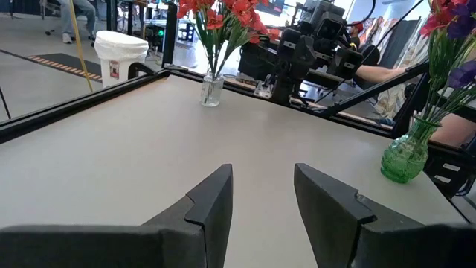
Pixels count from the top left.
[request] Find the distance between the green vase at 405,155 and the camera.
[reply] The green vase at 405,155 sits 46.6 centimeters from the camera.
